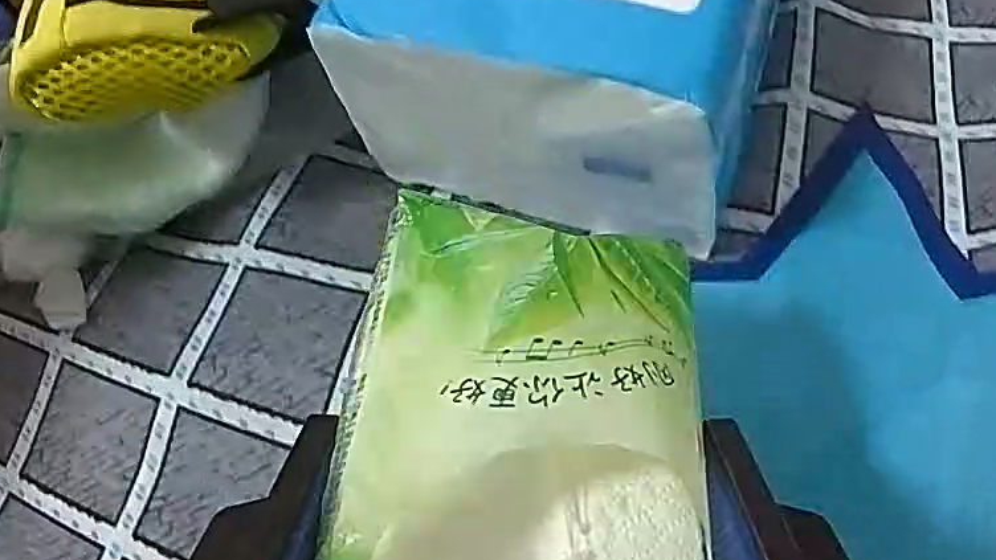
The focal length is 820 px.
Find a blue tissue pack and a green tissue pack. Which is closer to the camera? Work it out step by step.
Blue tissue pack: at (552, 31), depth ≈ 15.4 cm
Green tissue pack: at (515, 532), depth ≈ 9.1 cm
Depths: 9.1 < 15.4
Closer: green tissue pack
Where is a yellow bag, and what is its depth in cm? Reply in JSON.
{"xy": [118, 36], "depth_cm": 15.7}
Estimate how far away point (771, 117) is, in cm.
20.3
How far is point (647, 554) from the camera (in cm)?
9.3
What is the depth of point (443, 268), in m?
0.121
